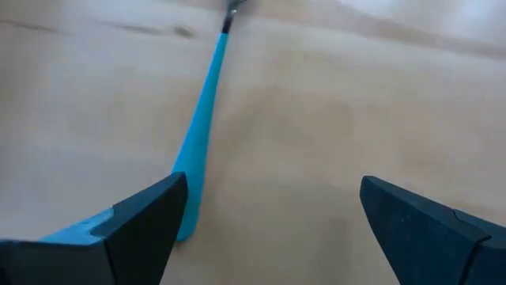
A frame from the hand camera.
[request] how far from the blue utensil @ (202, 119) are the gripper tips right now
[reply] approx. 46 millimeters
